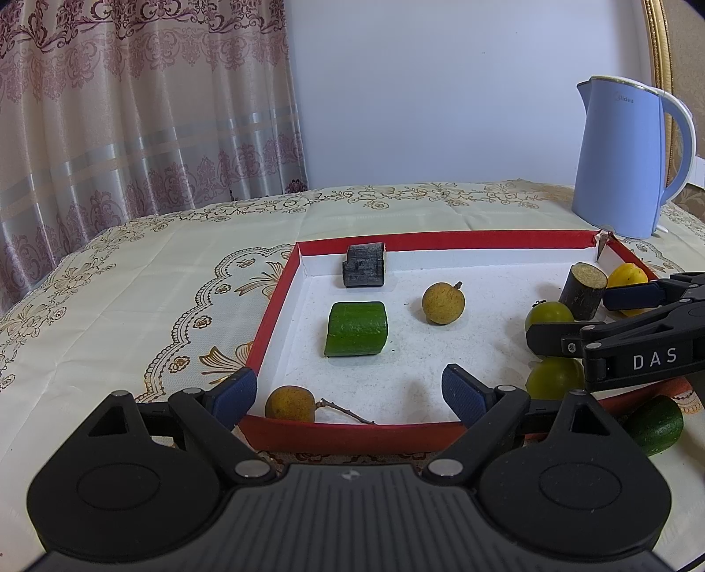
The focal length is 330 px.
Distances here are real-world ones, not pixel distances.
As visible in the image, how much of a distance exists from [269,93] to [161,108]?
1.600 feet

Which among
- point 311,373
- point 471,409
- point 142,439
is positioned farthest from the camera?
point 311,373

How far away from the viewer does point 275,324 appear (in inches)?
8.56

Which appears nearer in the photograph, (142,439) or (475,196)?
(142,439)

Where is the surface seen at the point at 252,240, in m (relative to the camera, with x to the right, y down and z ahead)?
(-0.123, -0.066, 0.400)

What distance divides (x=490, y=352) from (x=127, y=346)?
0.29 m

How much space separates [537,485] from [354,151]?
124.5 centimetres

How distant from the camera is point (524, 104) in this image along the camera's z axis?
83.0cm

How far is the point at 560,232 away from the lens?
27.6 cm

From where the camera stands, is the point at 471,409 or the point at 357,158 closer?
the point at 471,409

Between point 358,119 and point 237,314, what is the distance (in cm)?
104.8

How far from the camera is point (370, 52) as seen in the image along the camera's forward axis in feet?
3.02

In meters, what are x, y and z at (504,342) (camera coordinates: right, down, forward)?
(0.105, 0.035, 0.207)

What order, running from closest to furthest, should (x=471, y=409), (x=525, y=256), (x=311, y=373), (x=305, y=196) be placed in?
(x=471, y=409), (x=311, y=373), (x=525, y=256), (x=305, y=196)

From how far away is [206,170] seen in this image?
879mm

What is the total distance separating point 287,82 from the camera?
3.499 ft

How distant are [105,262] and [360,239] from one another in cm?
40.3

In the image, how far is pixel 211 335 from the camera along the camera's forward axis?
0.25 metres

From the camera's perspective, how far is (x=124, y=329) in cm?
25.8

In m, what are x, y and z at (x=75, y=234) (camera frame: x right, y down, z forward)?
(-0.690, -0.144, 0.604)

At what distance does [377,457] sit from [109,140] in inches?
34.46

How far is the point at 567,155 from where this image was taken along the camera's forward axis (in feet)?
2.84

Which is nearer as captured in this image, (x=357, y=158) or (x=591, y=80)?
(x=591, y=80)
